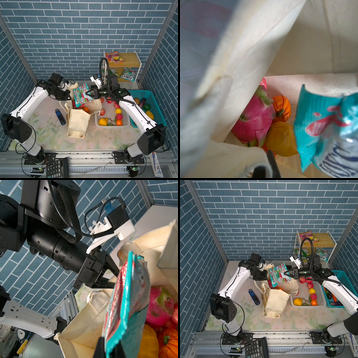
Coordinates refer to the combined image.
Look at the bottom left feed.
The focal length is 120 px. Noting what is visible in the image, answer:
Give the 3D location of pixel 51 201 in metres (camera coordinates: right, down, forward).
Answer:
(-0.044, -0.079, 0.161)

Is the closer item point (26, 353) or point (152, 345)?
point (152, 345)

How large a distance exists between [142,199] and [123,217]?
663 mm

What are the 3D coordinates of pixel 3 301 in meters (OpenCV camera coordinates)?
(-0.240, 0.090, 0.374)

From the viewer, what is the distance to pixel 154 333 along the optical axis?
0.222m

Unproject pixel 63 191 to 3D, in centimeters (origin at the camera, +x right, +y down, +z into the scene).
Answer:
(-2.9, -8.8, 15.6)

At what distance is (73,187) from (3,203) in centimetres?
11.6

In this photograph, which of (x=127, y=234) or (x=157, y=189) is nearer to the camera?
(x=127, y=234)

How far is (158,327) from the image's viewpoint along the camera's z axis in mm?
244

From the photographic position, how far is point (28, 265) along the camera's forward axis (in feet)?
2.227

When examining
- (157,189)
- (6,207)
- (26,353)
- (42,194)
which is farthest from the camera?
(26,353)

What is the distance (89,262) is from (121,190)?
62.0 centimetres

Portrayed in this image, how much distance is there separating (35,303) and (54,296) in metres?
0.114

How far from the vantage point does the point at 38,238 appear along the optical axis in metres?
0.199

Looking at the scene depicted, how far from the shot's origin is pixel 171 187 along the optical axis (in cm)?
50.7

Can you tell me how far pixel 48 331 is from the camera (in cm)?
44.1

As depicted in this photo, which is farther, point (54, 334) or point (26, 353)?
point (26, 353)

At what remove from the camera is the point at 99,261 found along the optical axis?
0.648ft

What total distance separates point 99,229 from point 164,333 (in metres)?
0.246

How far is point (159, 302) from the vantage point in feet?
0.744

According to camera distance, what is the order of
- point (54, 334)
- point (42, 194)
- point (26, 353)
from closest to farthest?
point (42, 194) → point (54, 334) → point (26, 353)

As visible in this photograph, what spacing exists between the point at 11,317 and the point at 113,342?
1.289 feet

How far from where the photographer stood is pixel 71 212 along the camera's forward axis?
173 mm
